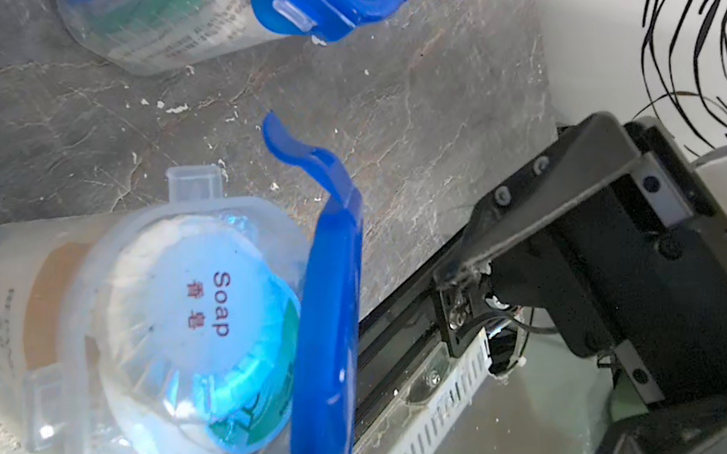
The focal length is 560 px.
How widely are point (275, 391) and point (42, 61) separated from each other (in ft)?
0.598

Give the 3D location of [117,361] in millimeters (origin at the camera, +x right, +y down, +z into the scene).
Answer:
(-53, 27, 117)

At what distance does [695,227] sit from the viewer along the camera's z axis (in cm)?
19.2

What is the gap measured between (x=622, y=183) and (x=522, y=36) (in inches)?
18.66

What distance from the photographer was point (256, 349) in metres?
0.138

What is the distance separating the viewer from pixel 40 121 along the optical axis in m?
0.232

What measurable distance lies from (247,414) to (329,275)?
0.054m

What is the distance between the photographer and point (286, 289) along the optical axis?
149 mm

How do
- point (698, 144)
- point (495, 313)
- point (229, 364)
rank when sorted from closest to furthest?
1. point (229, 364)
2. point (495, 313)
3. point (698, 144)

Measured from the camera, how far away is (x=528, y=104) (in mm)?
653

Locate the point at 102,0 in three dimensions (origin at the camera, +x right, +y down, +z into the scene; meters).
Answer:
(-0.106, -0.086, 0.211)

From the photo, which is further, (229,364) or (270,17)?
(270,17)

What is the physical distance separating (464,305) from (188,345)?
39.6 cm

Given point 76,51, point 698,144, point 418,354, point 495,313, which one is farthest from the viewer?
point 698,144

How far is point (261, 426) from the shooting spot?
0.145 metres

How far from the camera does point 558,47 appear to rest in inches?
28.70

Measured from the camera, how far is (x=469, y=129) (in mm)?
540

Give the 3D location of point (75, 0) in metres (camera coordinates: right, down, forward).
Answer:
(-0.122, -0.090, 0.221)

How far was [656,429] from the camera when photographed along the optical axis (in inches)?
7.84

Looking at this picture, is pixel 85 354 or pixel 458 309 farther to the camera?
pixel 458 309

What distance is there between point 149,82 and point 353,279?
21.2 cm

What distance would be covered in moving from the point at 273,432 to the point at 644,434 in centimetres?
12.9

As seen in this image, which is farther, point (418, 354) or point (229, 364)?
point (418, 354)
